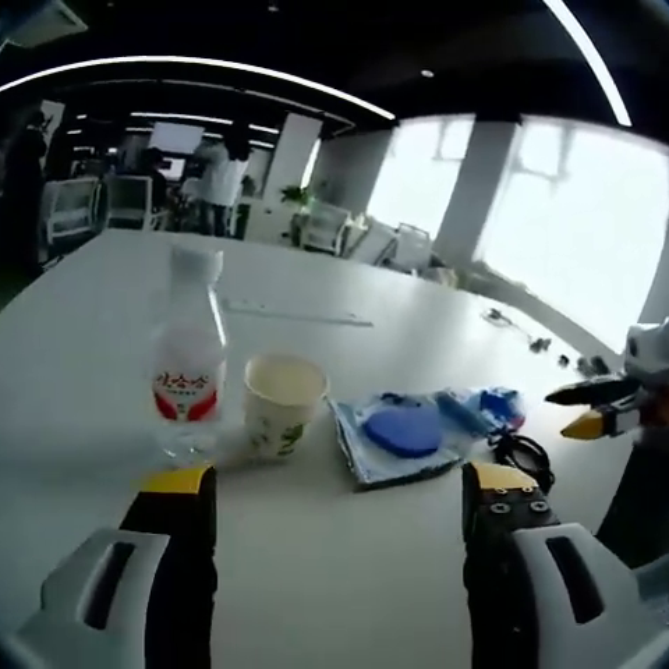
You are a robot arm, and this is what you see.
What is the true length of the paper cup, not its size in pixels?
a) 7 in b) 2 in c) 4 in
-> c) 4 in
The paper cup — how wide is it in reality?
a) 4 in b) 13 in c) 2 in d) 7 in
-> c) 2 in
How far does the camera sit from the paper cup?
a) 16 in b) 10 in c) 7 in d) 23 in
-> b) 10 in
